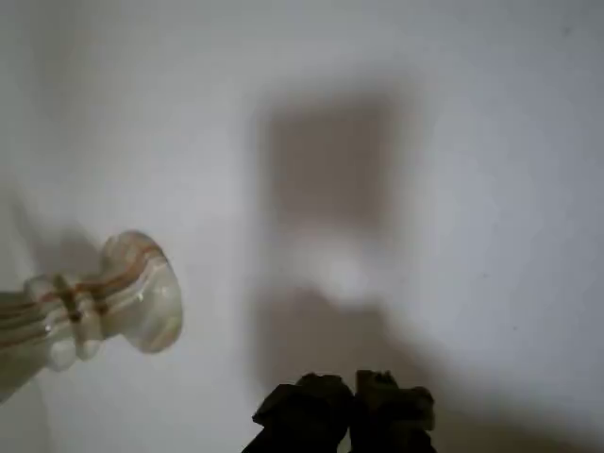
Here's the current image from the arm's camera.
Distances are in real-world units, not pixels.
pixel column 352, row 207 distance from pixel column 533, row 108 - 5.9 cm.
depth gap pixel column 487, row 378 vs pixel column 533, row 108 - 2.4 cm.
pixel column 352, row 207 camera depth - 12.5 cm.
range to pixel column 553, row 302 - 9.6 cm.
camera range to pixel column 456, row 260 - 10.9 cm.
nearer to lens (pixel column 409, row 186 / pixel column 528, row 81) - Pixel column 528, row 81.
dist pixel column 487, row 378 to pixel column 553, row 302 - 3.4 cm.
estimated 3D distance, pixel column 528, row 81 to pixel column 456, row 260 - 5.4 cm.
